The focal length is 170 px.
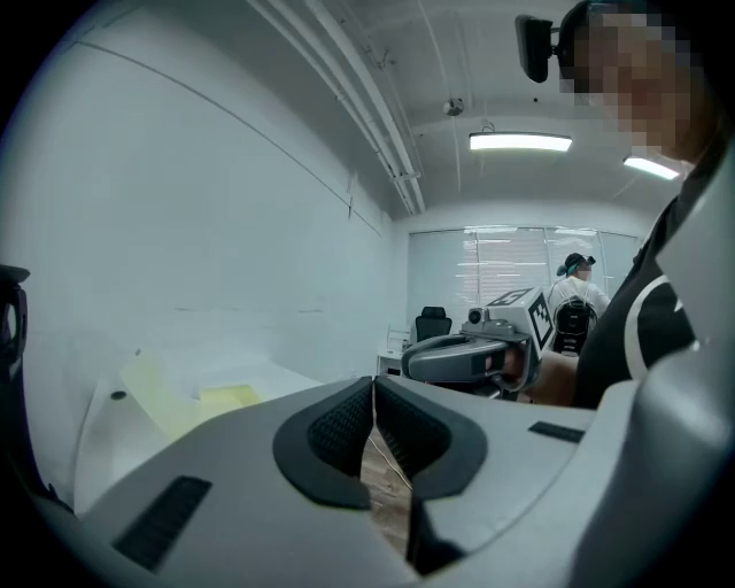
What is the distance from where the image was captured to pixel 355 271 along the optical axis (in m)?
1.872

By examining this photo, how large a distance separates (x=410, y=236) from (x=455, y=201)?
0.959 meters

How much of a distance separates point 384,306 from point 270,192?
2081 millimetres

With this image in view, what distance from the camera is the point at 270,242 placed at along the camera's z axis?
0.956 m

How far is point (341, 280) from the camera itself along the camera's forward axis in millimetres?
1644

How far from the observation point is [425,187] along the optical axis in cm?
274.9

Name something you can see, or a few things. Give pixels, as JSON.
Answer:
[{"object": "folder", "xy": [173, 397]}]

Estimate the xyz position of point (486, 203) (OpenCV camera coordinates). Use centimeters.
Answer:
(185.0, -141.4, 230.7)

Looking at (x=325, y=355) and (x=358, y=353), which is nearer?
(x=325, y=355)

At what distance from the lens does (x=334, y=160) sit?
1468mm

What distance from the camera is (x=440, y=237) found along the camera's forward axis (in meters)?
2.636

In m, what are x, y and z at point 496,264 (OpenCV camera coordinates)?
(1.869, -0.407, 2.238)

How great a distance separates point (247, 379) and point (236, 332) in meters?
0.260

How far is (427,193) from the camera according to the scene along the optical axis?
8.956 feet

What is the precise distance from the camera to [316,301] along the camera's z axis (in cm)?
133.5

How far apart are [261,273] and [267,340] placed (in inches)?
15.67

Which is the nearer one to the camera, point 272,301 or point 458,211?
point 272,301

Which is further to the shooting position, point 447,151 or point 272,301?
point 447,151
